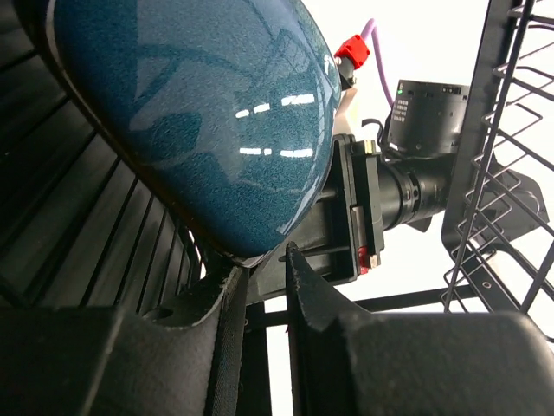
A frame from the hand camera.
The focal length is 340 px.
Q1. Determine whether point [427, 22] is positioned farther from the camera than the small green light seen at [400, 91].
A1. Yep

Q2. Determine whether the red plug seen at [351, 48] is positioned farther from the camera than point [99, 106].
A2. Yep

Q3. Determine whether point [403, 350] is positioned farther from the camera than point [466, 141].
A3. Nope

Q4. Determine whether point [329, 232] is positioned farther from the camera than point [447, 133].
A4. Nope

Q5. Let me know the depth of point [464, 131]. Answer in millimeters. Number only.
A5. 248

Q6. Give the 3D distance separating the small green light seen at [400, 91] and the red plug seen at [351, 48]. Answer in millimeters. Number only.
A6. 67

